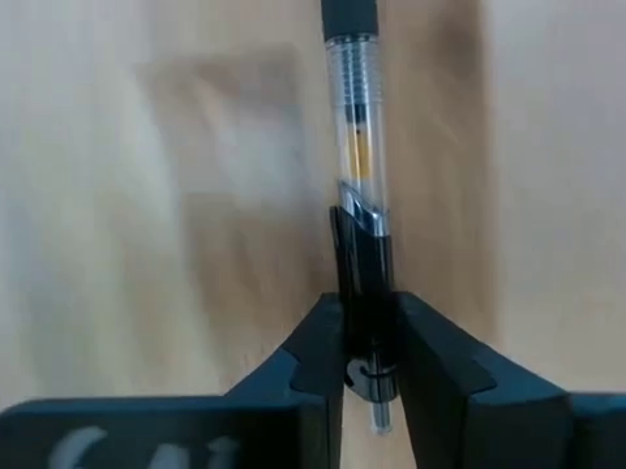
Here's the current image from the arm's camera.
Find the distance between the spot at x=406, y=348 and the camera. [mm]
~87 mm

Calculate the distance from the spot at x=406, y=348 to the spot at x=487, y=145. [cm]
~5.3 cm

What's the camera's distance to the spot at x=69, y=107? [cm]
~11.3 cm

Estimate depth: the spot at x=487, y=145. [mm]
~102 mm

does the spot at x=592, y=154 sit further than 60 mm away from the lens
yes

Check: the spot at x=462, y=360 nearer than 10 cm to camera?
yes

